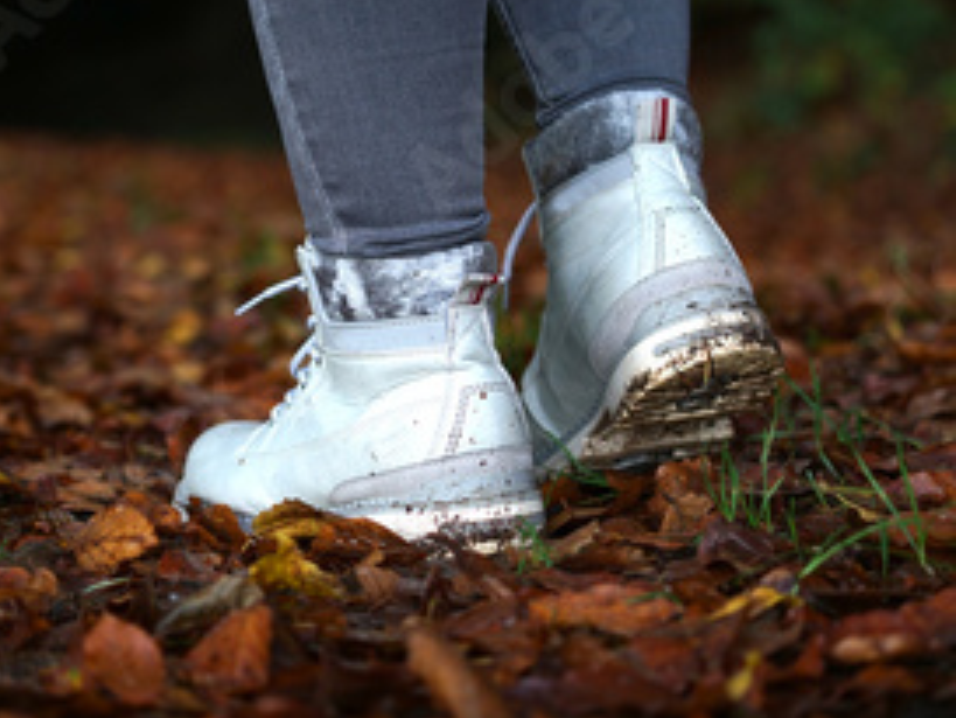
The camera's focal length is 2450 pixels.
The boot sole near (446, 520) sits 1.12 m from the camera.
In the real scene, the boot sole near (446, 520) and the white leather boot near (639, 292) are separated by 0.14 m, point to point.
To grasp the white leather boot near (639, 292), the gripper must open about 0.10 m.
